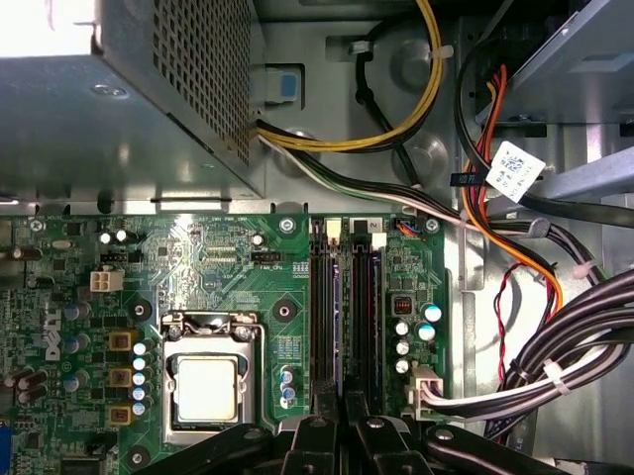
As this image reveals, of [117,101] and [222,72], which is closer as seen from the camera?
[117,101]

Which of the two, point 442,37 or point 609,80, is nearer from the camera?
point 609,80

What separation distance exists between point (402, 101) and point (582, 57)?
89mm

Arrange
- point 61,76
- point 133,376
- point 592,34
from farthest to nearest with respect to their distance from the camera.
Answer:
point 133,376
point 592,34
point 61,76

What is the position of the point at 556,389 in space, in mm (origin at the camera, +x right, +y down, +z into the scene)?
(79, 48, 127)

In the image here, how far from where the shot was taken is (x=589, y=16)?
0.113 meters

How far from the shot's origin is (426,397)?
16.6cm

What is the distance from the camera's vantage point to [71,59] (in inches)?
2.45

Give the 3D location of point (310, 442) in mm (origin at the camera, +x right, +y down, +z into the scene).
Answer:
(-1, 49, 95)

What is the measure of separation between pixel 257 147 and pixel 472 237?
0.381 feet

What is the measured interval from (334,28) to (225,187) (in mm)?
113

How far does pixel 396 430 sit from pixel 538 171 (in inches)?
3.18

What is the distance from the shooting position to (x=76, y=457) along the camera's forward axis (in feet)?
0.643

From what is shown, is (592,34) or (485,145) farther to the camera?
(485,145)

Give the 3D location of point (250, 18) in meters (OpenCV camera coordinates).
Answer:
(-0.029, -0.100, 0.174)

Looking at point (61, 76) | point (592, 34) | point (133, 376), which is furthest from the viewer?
point (133, 376)

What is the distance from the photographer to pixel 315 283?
194 millimetres

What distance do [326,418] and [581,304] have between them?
0.095 m

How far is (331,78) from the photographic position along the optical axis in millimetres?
213

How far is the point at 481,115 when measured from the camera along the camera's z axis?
0.195m

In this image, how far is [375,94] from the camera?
212 mm

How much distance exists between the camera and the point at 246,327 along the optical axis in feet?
0.644

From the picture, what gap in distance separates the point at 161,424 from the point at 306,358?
0.257 ft
